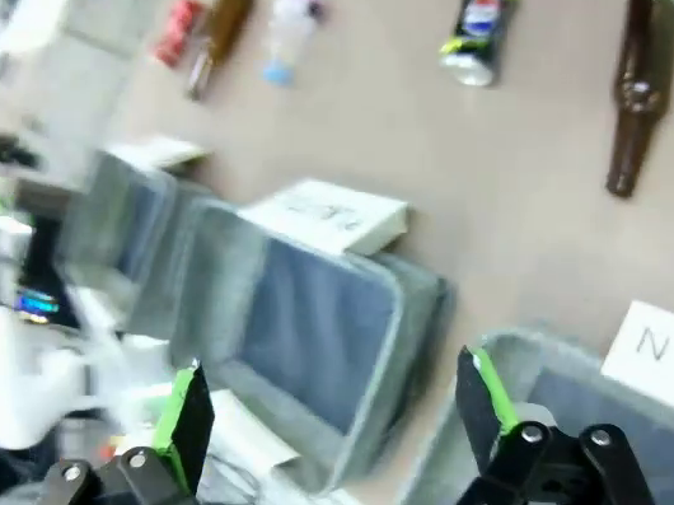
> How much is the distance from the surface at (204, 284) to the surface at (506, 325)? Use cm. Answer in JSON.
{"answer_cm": 33.7}
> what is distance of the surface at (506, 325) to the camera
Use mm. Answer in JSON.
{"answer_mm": 376}
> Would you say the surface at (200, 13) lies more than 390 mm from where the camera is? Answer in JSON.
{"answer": true}
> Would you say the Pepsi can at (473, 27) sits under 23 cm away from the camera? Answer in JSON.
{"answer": false}
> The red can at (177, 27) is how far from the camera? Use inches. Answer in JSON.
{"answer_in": 25.8}
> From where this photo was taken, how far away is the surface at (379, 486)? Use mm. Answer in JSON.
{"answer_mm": 414}
